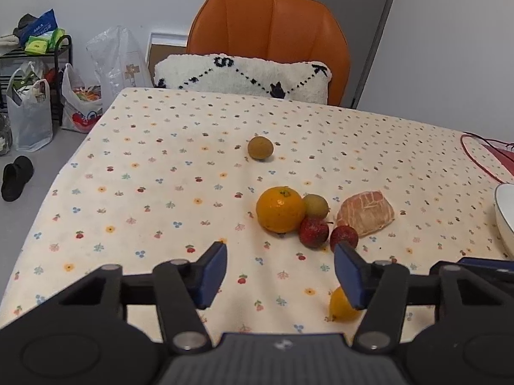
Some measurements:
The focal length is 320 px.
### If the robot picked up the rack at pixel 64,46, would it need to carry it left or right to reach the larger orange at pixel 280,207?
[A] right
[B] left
A

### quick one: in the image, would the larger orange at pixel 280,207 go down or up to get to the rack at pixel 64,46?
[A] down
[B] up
B

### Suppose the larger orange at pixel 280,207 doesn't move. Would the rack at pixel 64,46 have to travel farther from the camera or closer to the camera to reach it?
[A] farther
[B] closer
B

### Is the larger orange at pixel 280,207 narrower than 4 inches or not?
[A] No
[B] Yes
B

